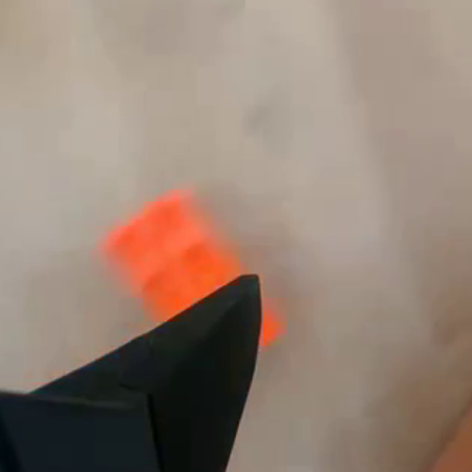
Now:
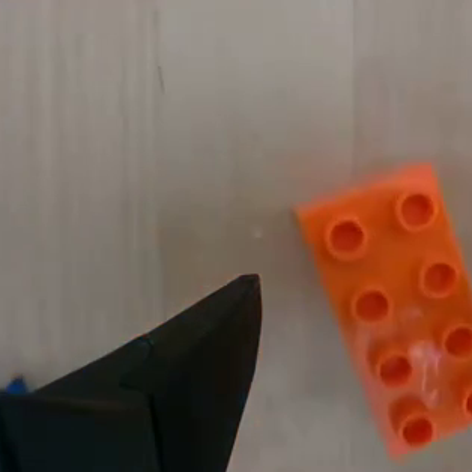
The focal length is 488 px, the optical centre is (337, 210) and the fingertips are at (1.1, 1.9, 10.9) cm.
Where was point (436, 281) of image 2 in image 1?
[196, 255]
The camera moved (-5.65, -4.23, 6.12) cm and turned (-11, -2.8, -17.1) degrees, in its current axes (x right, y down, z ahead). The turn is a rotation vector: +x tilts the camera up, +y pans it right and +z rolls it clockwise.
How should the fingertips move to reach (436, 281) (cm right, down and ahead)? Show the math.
Same point in image 1: (196, 255)
Lens distortion: small
Corrected for the turn = (196, 255) rotated by (11, 2.8, 17.1) degrees = (227, 123)
Shift in x = 227 - 436 = -209 px
Pixels from centre = 227 - 337 = -110 px
Depth = (focal length · move right - pixels from centre · move ahead) / shift = (488 · (-5.65) - (-110) · 6.12) / (-209) = (-2757.2 - (-673.2)) / (-209) = -2084 / (-209) = 10.0 cm
Right of the camera = (x - centre x) · depth / focal length = (436 - 337) · 10.0 / 488 = 2.0 cm
Down from the camera = (y - centre y) · depth / focal length = (281 - 210) · 10.0 / 488 = 1.5 cm
Offset = (right, down, depth) - fingertips = (2.0, 1.5, 10.0) - (1.1, 1.9, 10.9) = (0.9, -0.4, -0.9) cm
Between the fingers? yes
